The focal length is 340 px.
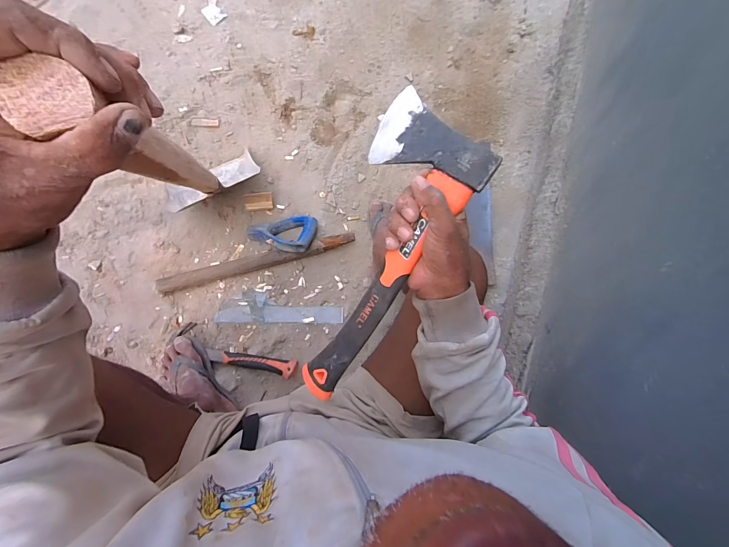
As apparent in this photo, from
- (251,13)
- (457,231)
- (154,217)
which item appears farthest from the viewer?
(251,13)

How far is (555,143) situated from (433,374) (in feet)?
2.50

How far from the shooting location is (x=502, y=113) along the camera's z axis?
108.8 cm

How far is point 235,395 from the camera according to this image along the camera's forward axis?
801 mm

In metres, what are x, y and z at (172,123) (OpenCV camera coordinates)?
(-0.588, -0.457, 1.052)

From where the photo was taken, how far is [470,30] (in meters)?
1.21

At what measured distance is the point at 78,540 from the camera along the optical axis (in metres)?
0.21

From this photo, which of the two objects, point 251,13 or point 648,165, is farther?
point 251,13

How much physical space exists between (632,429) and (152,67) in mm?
1480

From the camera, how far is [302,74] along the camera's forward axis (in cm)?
113.9

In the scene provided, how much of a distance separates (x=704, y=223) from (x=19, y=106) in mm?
612

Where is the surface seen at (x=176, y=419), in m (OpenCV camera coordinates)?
(-0.262, 0.202, 0.477)

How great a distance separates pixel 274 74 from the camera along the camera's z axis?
1132mm

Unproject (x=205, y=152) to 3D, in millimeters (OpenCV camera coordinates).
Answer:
(-476, -363, 1030)

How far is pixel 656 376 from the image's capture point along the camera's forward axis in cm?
38.1

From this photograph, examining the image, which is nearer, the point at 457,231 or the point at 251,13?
the point at 457,231

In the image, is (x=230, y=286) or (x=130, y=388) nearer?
(x=130, y=388)

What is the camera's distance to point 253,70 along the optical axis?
113.2 cm

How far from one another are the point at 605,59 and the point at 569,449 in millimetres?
834

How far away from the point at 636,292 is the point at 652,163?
20.5cm

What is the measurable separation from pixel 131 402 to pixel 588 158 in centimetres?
91.1

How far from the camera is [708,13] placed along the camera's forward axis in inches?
19.27

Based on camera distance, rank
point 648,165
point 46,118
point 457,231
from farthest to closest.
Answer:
point 648,165
point 457,231
point 46,118
